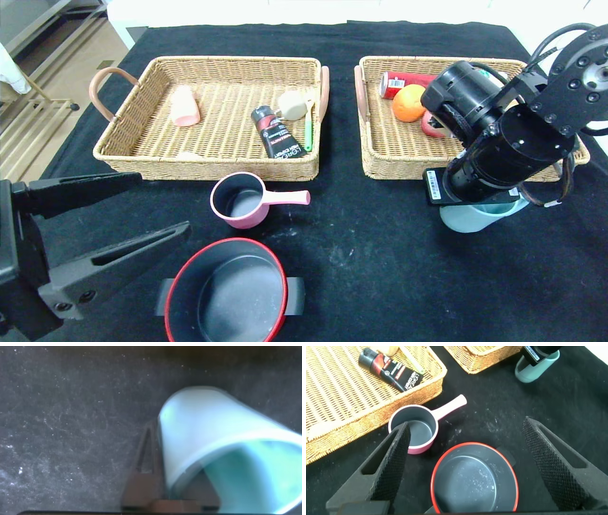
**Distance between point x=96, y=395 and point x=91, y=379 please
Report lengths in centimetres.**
Around 1.4 centimetres.

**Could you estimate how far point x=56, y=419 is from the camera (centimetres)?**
Around 14.8 centimetres.

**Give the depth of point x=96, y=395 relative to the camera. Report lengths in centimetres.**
Around 13.9 centimetres.

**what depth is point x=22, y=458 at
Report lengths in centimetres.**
Around 16.7 centimetres.

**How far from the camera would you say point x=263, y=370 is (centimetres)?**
Around 14.3 centimetres.

